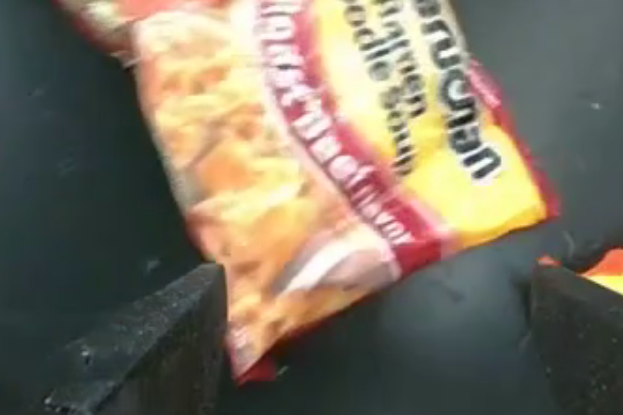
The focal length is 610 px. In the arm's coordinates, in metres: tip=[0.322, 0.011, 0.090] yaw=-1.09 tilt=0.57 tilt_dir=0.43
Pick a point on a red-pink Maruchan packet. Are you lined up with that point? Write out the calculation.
Red-pink Maruchan packet: pixel (304, 122)
Going straight down, the gripper lands at: (354, 301)
Offset right in the picture ≈ -0.014 m
Offset up in the picture ≈ 0.049 m
Picture right, in the arm's axes = (cos(yaw), sin(yaw)) = (cos(-1.09), sin(-1.09)) = (0.462, -0.887)
Picture up, in the arm's axes = (-sin(yaw), cos(yaw)) = (0.887, 0.462)
Move = offset right · picture right + offset up · picture up = -0.014 · (0.462, -0.887) + 0.049 · (0.887, 0.462) = (0.037, 0.035) m
New position = tip + move = (0.322, 0.011) + (0.037, 0.035) = (0.359, 0.046) m
Length of the move = √(0.037² + 0.035²) = 0.051 m
Lined up (within 0.02 m)? 0.051 ≥ 0.02, so no
